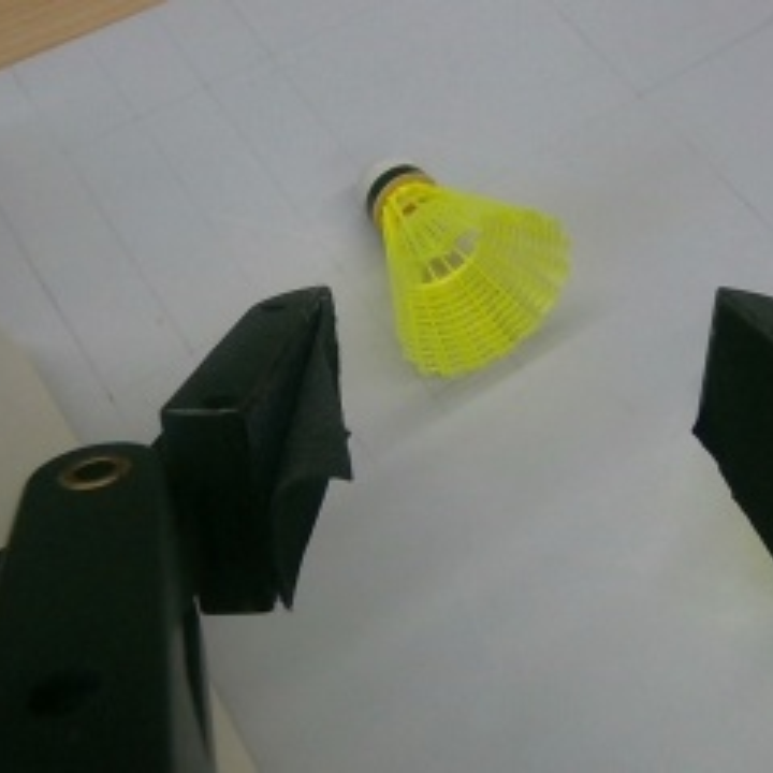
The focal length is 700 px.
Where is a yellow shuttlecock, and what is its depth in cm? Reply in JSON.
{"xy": [478, 249], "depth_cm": 24.8}
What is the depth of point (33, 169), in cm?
26.5
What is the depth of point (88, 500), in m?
0.069
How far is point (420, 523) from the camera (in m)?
0.229
